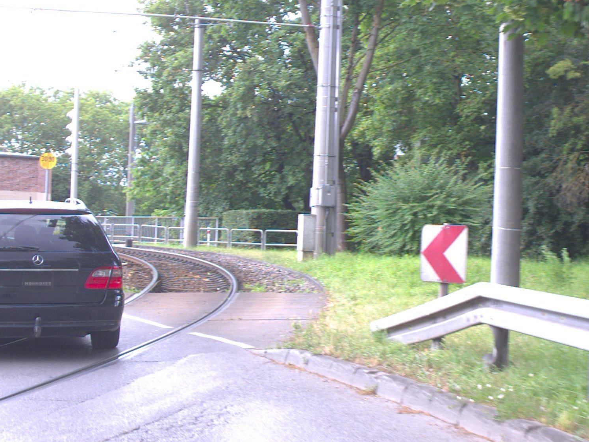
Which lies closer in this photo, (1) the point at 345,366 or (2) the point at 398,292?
(1) the point at 345,366

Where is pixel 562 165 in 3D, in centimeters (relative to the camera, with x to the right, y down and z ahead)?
(740, -152, 3720)

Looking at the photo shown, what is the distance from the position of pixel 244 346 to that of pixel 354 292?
6796 millimetres

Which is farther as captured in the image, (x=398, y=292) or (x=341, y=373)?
(x=398, y=292)

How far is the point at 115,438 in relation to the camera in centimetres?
842

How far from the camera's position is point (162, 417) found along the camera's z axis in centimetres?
925

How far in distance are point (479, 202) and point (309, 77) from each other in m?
17.7

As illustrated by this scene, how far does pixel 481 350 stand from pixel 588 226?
2643 cm

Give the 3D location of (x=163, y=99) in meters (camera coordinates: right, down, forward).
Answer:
(-5.36, -4.96, 55.21)

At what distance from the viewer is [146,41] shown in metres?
51.9

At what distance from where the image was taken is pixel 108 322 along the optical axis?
1182 centimetres

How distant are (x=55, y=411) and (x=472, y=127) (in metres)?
34.8

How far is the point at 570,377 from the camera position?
936 centimetres

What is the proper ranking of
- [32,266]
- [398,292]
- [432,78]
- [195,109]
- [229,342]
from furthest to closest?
[195,109] > [432,78] > [398,292] > [229,342] > [32,266]

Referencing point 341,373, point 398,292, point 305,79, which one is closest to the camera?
point 341,373

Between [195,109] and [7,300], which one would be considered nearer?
[7,300]

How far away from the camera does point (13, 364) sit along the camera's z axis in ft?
39.7

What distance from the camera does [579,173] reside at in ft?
119

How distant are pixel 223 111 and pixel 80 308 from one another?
40047 mm

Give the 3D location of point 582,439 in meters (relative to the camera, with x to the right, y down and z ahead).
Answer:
(1.62, 1.22, 7.58)

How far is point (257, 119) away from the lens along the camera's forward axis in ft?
162

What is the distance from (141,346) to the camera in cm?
1354

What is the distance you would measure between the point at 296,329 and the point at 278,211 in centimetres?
3497
